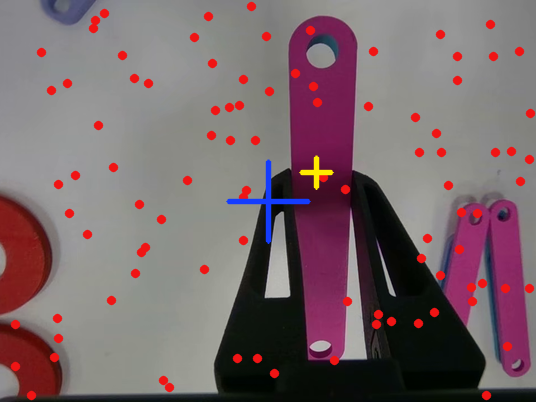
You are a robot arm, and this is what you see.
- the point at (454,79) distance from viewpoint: 214 mm
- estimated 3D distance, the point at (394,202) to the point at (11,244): 224 mm
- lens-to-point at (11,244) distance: 211 mm
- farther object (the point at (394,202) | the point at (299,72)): the point at (394,202)
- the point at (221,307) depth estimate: 231 mm
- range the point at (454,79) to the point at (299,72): 159 mm
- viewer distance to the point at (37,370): 224 mm
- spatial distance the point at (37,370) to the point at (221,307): 112 mm
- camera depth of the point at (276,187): 116 mm
